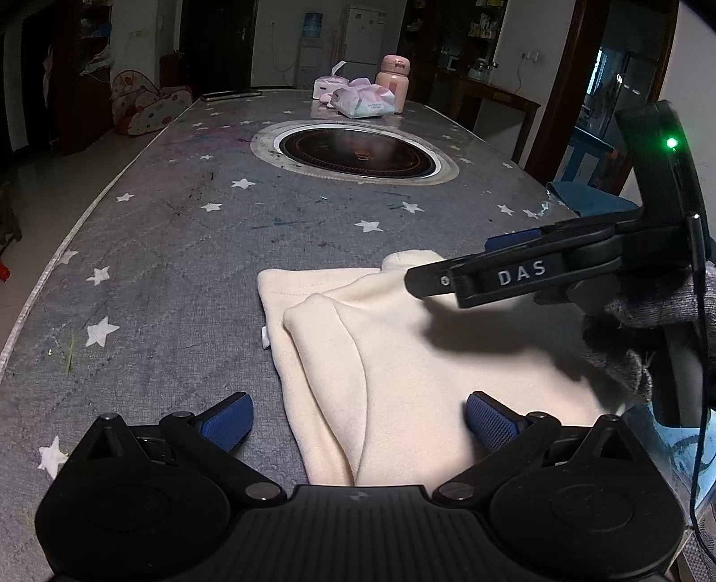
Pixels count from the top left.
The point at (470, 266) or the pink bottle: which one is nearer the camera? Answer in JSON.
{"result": "point at (470, 266)"}
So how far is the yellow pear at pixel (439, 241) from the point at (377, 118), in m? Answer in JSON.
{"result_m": null}
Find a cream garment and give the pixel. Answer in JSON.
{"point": [402, 358]}
